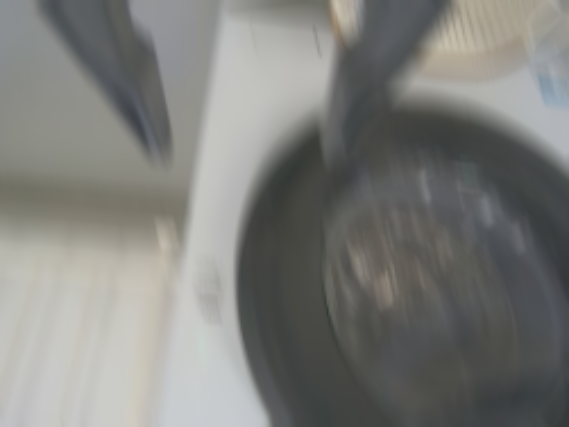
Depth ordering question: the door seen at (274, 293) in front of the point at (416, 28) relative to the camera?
No
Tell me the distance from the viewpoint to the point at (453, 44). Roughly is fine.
22 inches
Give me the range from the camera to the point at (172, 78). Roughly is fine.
30 inches
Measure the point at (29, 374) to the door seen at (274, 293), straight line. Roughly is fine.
42 inches
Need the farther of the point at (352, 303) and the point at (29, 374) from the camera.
The point at (29, 374)
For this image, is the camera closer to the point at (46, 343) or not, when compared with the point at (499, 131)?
No
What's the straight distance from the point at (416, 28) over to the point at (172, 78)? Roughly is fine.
30 inches
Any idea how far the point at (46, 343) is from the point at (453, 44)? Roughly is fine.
49 inches
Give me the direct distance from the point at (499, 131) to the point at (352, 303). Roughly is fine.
12 inches
